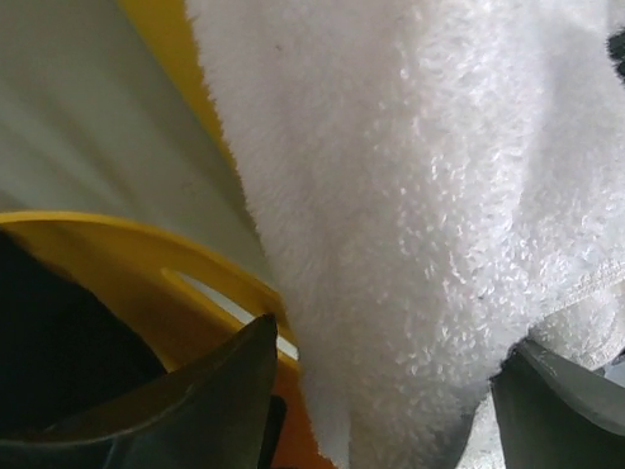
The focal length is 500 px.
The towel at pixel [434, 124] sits 7.0 cm from the gripper's fingertips.
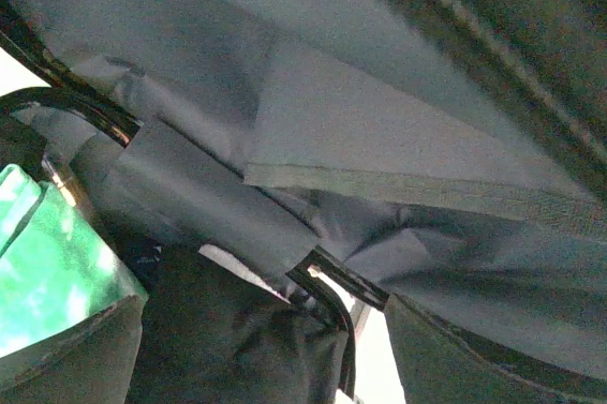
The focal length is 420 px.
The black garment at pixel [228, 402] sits 19.9 cm from the gripper's fingertips.
